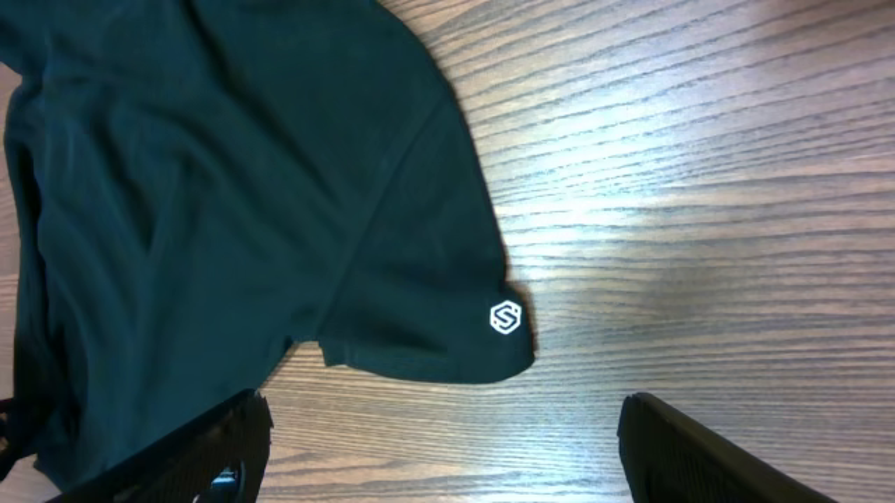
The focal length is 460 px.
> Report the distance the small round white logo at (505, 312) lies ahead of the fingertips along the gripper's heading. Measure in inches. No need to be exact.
6 inches.
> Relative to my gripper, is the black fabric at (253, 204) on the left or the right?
Left.
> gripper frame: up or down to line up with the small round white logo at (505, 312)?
Down.
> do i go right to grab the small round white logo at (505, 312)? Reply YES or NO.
YES.
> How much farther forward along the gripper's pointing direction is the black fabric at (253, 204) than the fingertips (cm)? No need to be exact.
25 centimetres.
